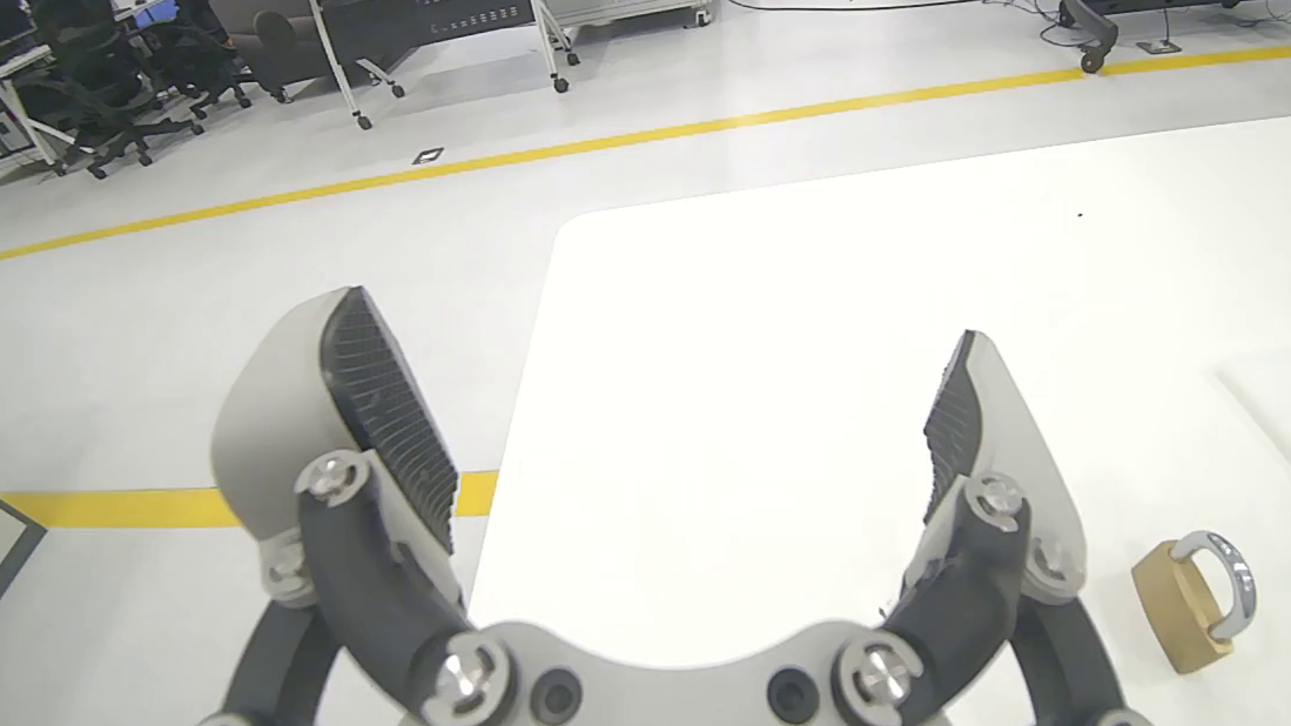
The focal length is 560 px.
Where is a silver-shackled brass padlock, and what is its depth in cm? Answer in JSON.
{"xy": [1185, 610], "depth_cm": 20.8}
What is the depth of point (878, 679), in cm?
6.0
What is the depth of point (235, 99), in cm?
374.4
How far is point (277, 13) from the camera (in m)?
2.959
